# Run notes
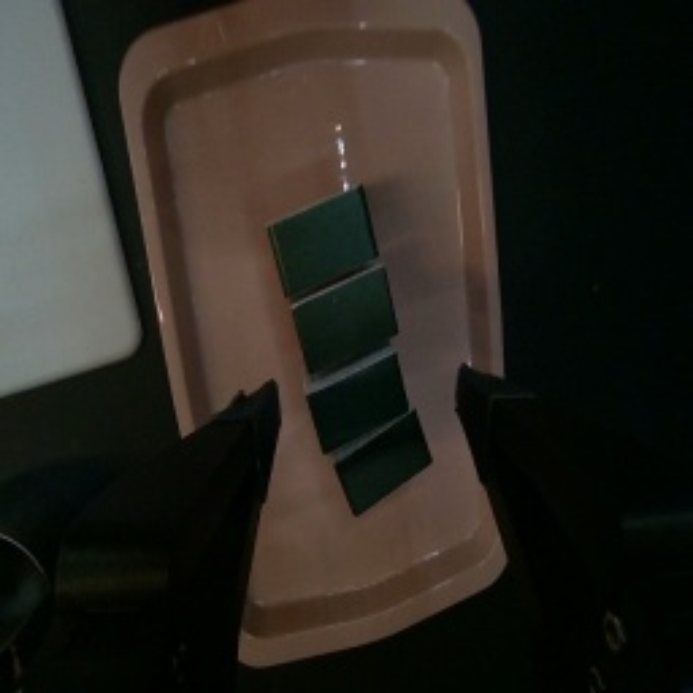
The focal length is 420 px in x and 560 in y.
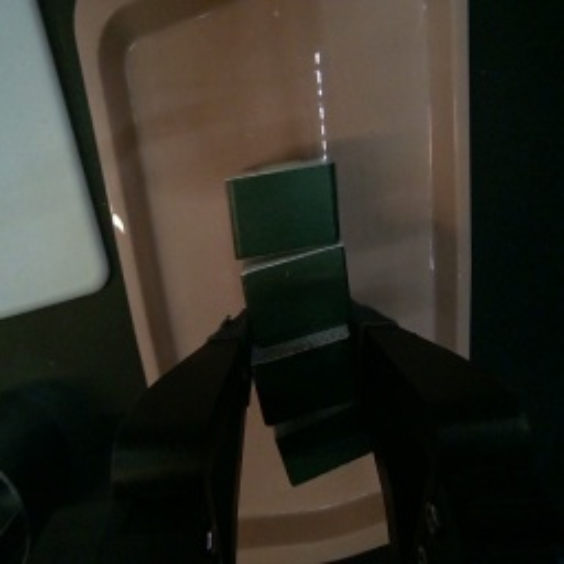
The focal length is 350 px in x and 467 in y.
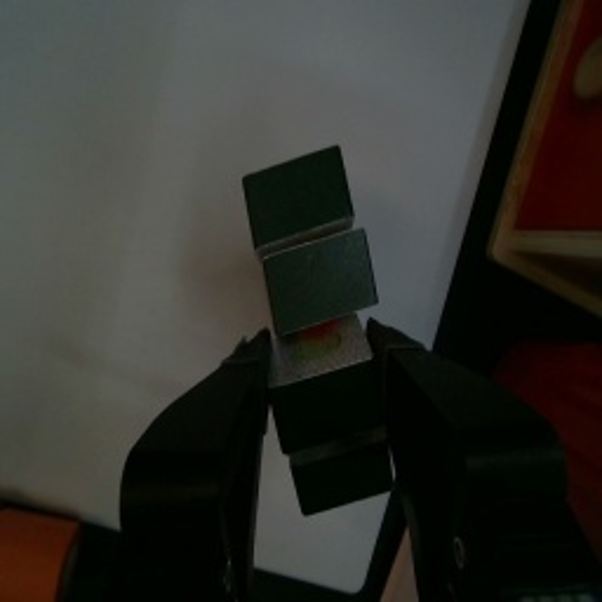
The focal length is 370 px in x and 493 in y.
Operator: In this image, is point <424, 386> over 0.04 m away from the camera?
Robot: Yes.
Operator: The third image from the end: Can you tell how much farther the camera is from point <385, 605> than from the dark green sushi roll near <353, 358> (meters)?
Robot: Something like 0.053 m.
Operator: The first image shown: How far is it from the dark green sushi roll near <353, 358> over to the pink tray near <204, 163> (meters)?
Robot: roughly 0.092 m
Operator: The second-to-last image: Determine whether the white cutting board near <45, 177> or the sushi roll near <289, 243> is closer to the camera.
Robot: The sushi roll is closest.
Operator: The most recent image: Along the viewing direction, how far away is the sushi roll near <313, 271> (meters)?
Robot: The sushi roll near <313, 271> sits about 0.113 m away.
